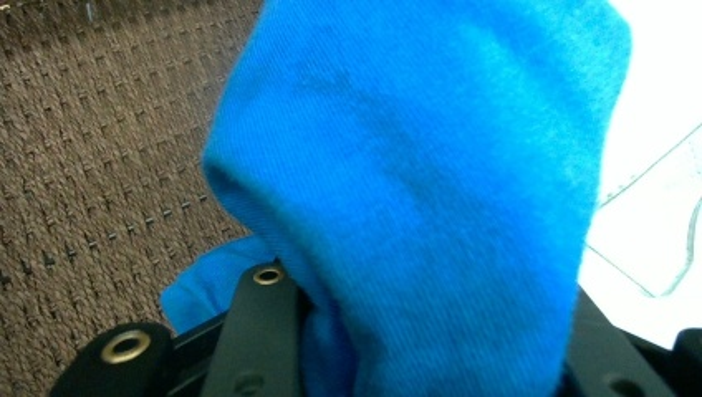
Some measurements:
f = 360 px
lens-to-spot at (396, 354) distance = 6.2 centimetres
viewer distance to the spot at (416, 381) = 6.1 centimetres
the spot at (207, 28) z distance from camera = 27.5 centimetres
the spot at (651, 68) distance to camera = 33.5 centimetres
the spot at (338, 215) camera range = 6.4 centimetres
depth to the spot at (235, 157) = 7.0 centimetres
camera-to-spot at (527, 153) distance = 5.9 centimetres
